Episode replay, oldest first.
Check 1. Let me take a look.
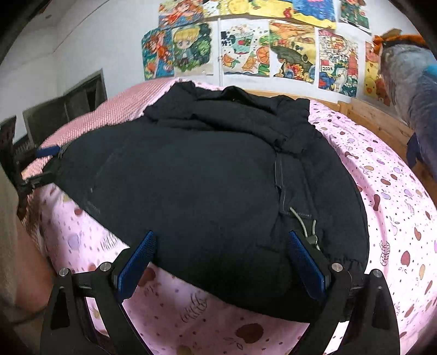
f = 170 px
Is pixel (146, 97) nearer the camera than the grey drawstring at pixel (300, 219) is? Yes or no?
no
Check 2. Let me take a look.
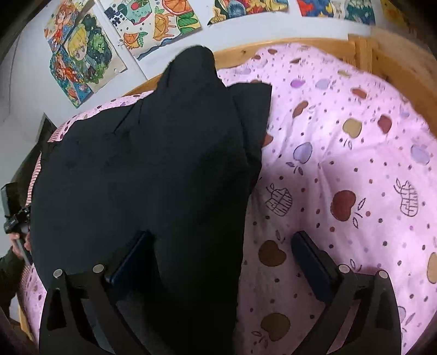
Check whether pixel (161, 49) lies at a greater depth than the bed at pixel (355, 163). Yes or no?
yes
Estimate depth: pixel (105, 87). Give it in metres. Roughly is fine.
That's 0.51 m.
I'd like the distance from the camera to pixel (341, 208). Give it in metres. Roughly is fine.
I'd estimate 0.07 m.
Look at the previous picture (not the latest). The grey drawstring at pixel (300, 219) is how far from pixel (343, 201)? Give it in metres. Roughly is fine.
Roughly 0.07 m.
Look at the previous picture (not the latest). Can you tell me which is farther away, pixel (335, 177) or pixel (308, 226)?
Pixel (335, 177) is further.
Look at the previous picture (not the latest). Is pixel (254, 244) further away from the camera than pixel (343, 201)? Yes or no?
no
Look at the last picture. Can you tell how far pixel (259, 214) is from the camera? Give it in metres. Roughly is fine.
Around 0.10 m.
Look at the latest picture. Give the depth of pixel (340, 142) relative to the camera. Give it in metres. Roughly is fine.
Pixel (340, 142) sits about 0.09 m away.
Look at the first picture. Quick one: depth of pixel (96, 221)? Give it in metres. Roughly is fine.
The camera is 0.14 m from pixel (96, 221).
